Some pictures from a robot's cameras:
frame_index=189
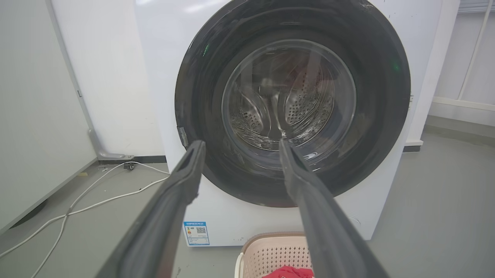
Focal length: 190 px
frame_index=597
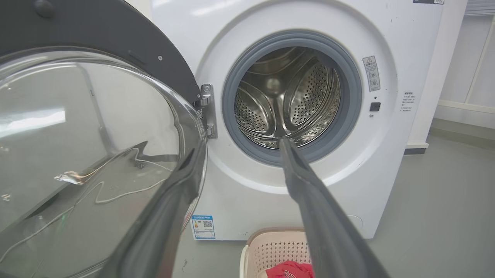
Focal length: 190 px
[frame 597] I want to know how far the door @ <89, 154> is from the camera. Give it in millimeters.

245mm

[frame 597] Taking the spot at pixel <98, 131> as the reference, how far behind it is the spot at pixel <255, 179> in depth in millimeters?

310mm

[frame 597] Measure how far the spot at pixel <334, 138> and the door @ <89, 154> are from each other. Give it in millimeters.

508mm

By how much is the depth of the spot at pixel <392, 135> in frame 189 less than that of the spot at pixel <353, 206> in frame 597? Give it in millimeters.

154mm

